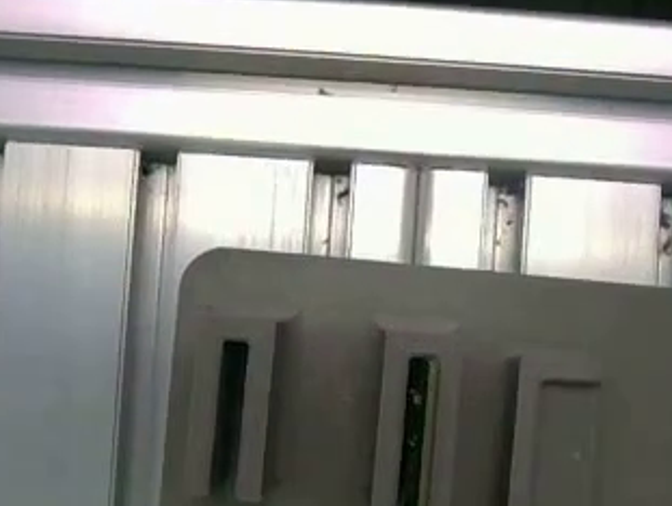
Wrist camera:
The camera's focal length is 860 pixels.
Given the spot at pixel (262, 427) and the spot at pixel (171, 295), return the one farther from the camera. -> The spot at pixel (171, 295)
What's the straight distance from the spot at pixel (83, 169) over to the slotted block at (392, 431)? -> ~9.2 cm
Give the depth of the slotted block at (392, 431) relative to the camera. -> ~17.9 cm
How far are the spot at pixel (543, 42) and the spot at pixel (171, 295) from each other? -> ~10.3 cm
